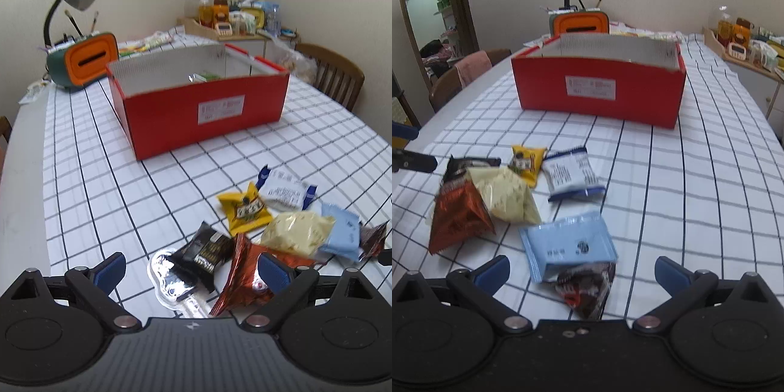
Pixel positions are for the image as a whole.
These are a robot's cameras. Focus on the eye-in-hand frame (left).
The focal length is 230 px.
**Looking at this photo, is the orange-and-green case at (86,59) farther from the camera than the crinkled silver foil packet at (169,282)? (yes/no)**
yes

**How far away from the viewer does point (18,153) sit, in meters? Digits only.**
0.382

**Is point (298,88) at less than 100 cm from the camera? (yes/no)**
yes

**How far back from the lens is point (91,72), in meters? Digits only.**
0.547

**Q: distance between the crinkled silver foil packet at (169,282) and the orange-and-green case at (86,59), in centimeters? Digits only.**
62.9

